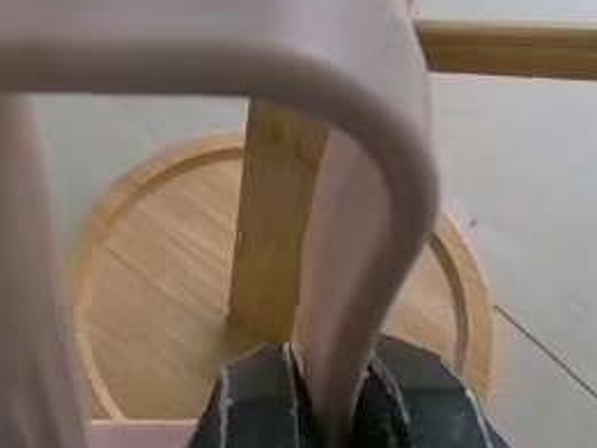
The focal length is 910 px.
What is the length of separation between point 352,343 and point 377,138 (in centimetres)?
1.9

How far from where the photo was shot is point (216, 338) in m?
0.248

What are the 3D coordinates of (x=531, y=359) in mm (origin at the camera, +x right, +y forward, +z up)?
(68, 270, -40)

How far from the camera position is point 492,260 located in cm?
28.5

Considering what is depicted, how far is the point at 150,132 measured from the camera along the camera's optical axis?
29.6 cm

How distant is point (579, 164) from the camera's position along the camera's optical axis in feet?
1.011

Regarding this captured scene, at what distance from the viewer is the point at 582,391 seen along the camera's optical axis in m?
0.267

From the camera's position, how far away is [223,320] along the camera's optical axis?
25.1 cm

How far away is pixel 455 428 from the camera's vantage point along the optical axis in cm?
7.3

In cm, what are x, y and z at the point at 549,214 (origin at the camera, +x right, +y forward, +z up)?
(8.0, 29.6, 0.3)

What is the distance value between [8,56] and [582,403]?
0.238m

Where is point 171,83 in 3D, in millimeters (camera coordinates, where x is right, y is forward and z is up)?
(-9, 61, 9)

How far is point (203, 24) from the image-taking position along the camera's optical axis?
0.061 metres

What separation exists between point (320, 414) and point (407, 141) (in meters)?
0.029

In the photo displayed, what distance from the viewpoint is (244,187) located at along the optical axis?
0.630 feet
